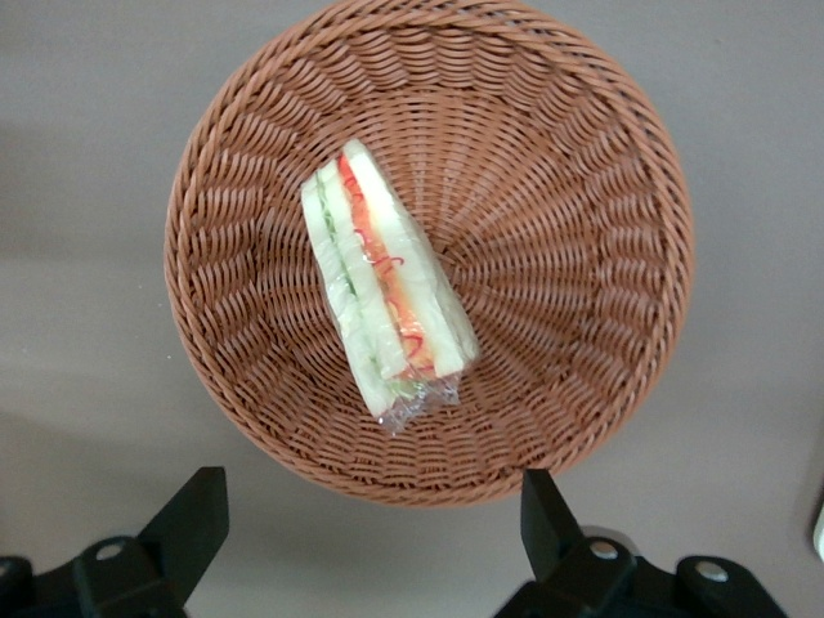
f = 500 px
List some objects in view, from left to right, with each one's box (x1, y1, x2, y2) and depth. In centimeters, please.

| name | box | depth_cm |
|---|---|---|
| brown wicker basket | [165, 0, 693, 506] | 29.8 |
| wrapped sandwich | [301, 140, 479, 431] | 21.8 |

